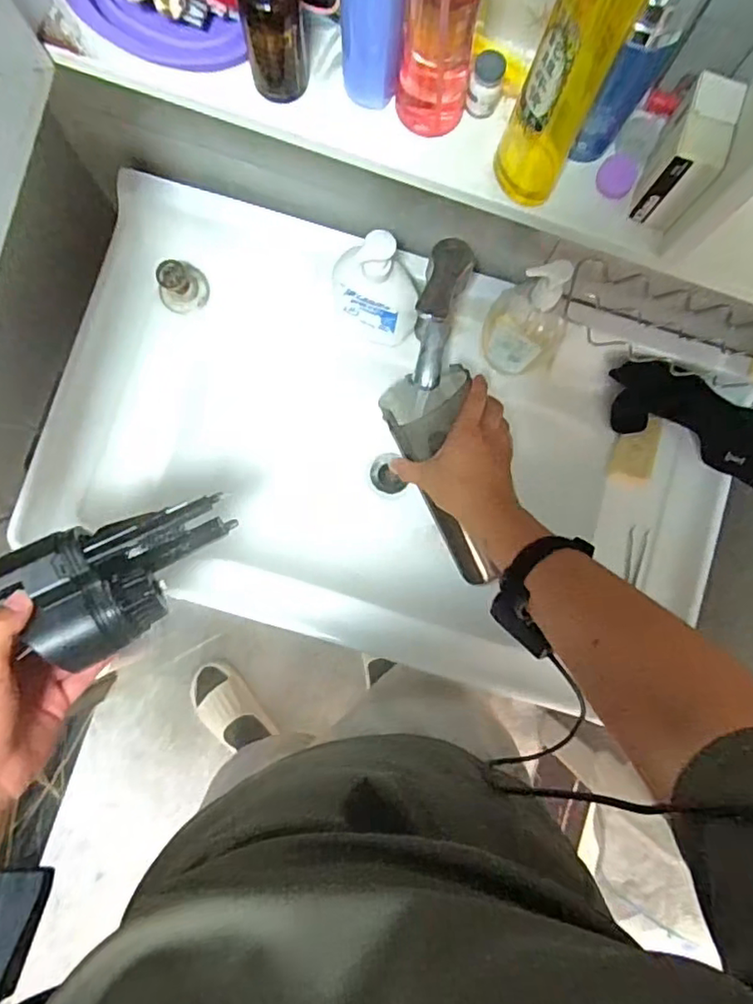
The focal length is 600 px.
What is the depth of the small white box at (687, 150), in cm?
37.9
